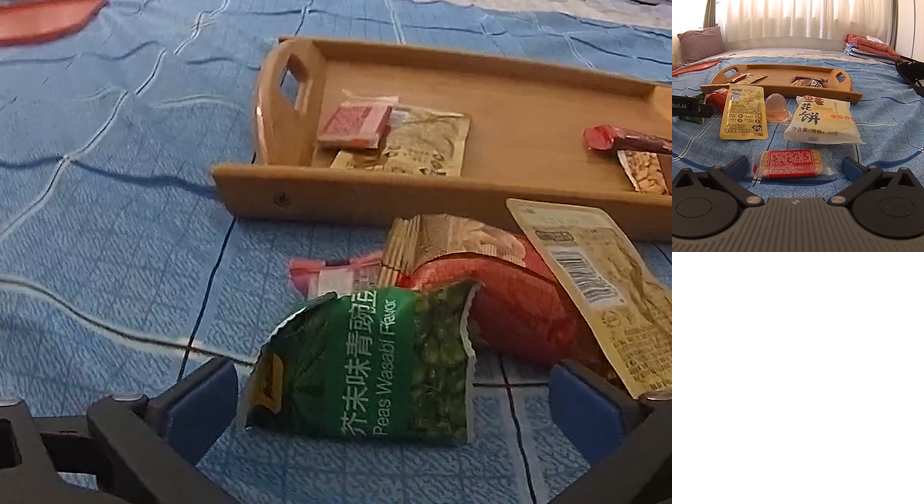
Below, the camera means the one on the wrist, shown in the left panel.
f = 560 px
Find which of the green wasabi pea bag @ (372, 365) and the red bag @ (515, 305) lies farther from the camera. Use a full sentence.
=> Measured from the camera, the farther of the green wasabi pea bag @ (372, 365) and the red bag @ (515, 305) is the red bag.
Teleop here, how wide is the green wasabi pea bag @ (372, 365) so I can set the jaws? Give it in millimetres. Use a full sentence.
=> Measured across, the green wasabi pea bag @ (372, 365) comes to 58 millimetres.
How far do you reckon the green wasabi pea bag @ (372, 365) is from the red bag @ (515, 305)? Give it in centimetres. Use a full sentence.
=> The distance from the green wasabi pea bag @ (372, 365) to the red bag @ (515, 305) is 5.4 centimetres.
